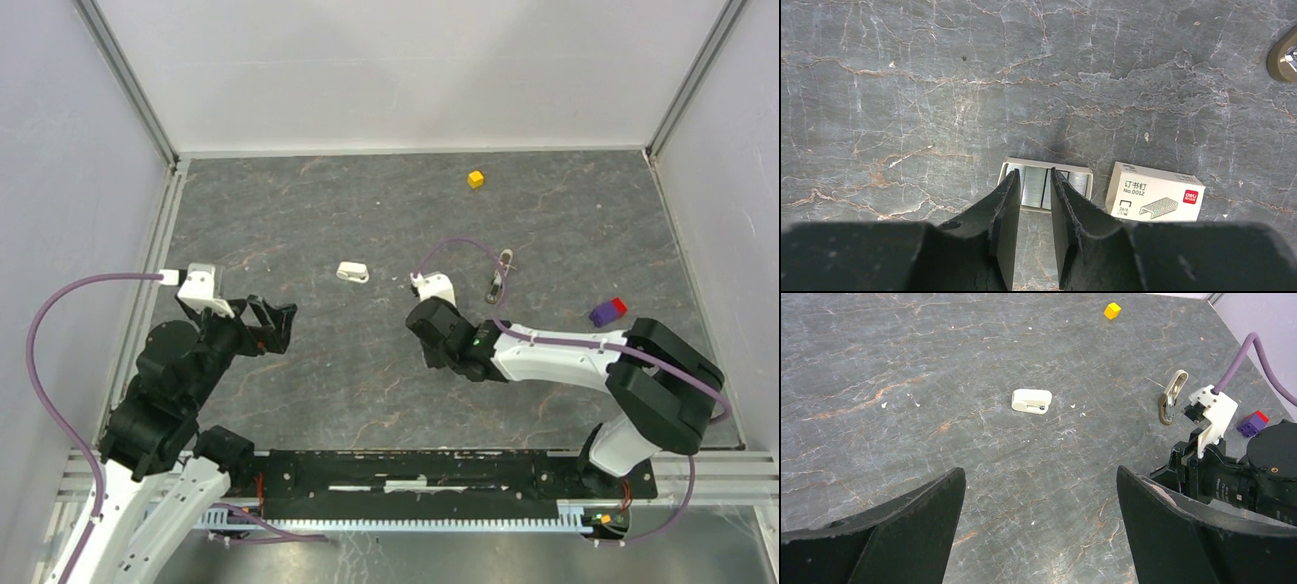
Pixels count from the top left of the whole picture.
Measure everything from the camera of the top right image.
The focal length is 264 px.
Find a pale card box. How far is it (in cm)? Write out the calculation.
Position in the image: (1155, 198)
Edges: (1108, 187), (1201, 204)
Span in the image = √((1201 − 1108)² + (204 − 187)²) = 95 px
Actual span ≈ 5.7 cm
Depth = focal length × actual span / span in the image = 264 × 5.7 / 95 = 15.8 cm
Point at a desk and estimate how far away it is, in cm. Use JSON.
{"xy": [903, 91], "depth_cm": 16.7}
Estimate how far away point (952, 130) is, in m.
0.17
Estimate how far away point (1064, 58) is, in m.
0.16
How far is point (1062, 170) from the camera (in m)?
0.17
